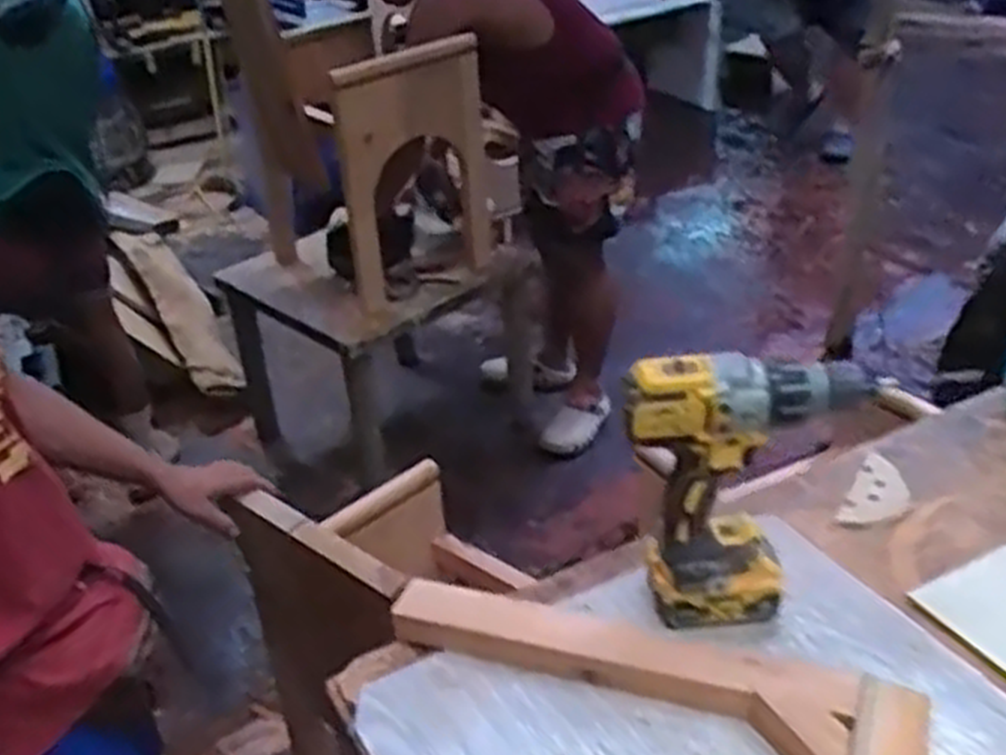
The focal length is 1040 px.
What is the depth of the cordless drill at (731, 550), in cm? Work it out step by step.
Edges: (741, 352), (741, 624)
True size ≈ 23.9 cm
Size in pixels = 624 - 352 = 272 px
Depth = focal length * true size / size in pixels = 1040 * 23.9 / 272 = 91.4 cm
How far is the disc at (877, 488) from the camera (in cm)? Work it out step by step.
Edges: (879, 452), (841, 524)
True size ≈ 8.6 cm
Size in pixels = sqrt((879 - 841)^2 + (524 - 452)^2) = 81 px
Depth = focal length * true size / size in pixels = 1040 * 8.6 / 81 = 110.4 cm
